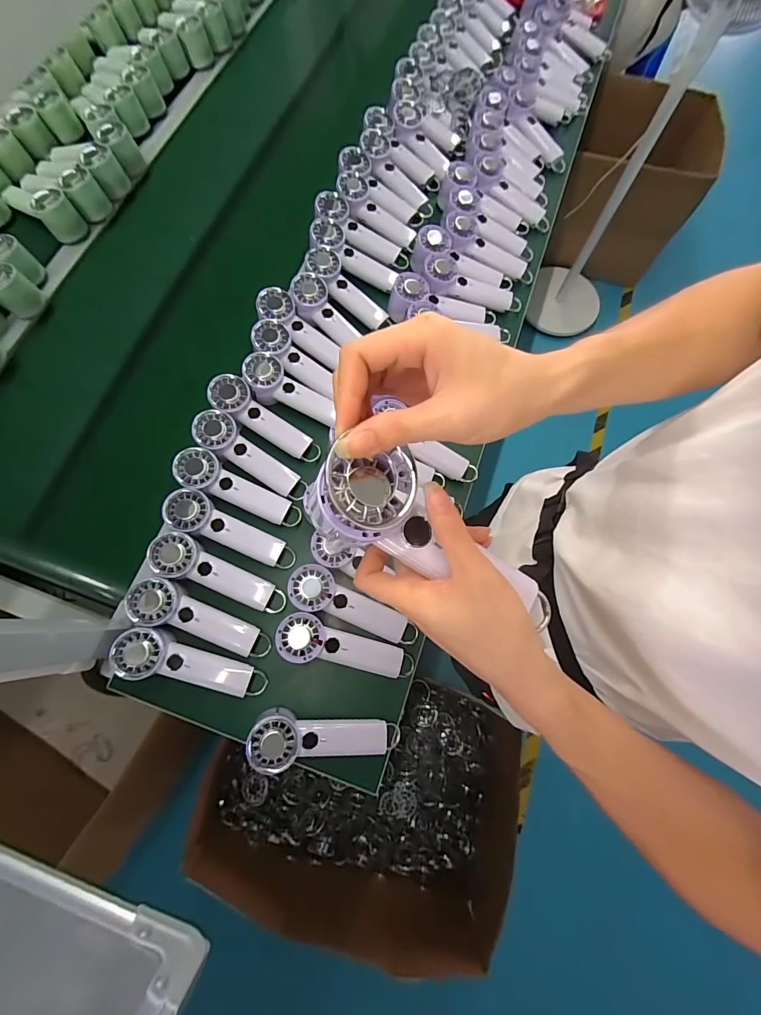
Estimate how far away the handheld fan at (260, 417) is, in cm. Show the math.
Endpoints: (209, 382), (311, 446)
Real size ≈ 19.3 cm
Size in pixels = √((311 − 209)² + (446 − 382)²) = 120 px
Focal length ≈ 400 px
Distance from the camera = focal length × real size / size in pixels = 400 × 19.3 / 120 = 64.3 cm
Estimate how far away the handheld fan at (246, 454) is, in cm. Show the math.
Endpoints: (194, 418), (298, 482)
Real size ≈ 18.9 cm
Size in pixels = √((298 − 194)² + (482 − 418)²) = 122 px
Distance from the camera = focal length × real size / size in pixels = 400 × 18.9 / 122 = 62.0 cm
